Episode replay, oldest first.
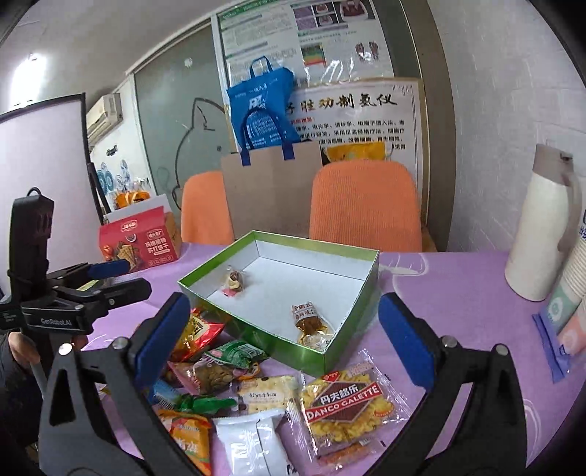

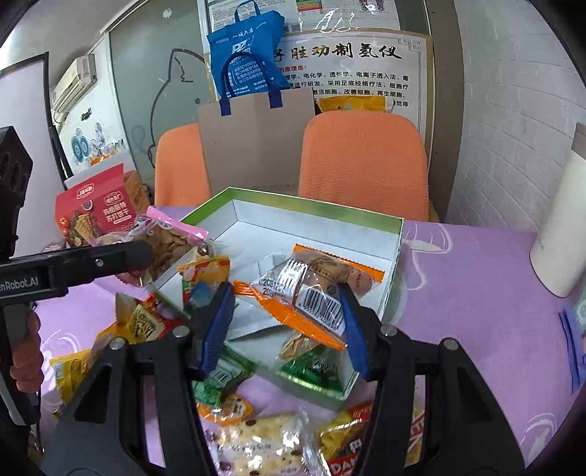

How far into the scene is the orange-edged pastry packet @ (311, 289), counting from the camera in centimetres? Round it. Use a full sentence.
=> The picture puts the orange-edged pastry packet @ (311, 289) at a depth of 11 centimetres.
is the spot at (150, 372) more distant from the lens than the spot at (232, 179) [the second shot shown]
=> no
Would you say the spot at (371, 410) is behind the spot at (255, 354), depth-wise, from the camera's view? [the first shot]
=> no
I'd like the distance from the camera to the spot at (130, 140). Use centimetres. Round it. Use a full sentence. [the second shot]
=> The camera sees the spot at (130, 140) at a depth of 123 centimetres.
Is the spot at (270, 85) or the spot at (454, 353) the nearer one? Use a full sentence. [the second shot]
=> When the spot at (270, 85) and the spot at (454, 353) are compared by distance to the camera, the closer is the spot at (454, 353).
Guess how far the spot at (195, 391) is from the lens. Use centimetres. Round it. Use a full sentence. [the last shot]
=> The spot at (195, 391) lies at roughly 13 centimetres from the camera.
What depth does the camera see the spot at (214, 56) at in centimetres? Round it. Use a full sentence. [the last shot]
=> The z-distance from the camera to the spot at (214, 56) is 66 centimetres.
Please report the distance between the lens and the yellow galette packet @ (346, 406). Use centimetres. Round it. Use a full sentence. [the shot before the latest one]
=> Relative to the camera, the yellow galette packet @ (346, 406) sits at a depth of 17 centimetres.
